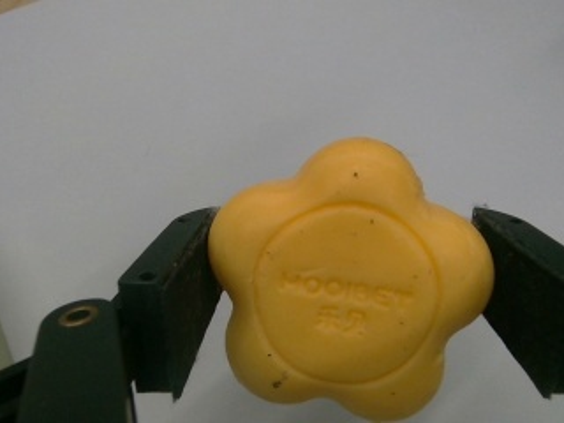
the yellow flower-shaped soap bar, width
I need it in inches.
2.2 inches
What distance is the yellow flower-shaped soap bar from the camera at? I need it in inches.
2.8 inches
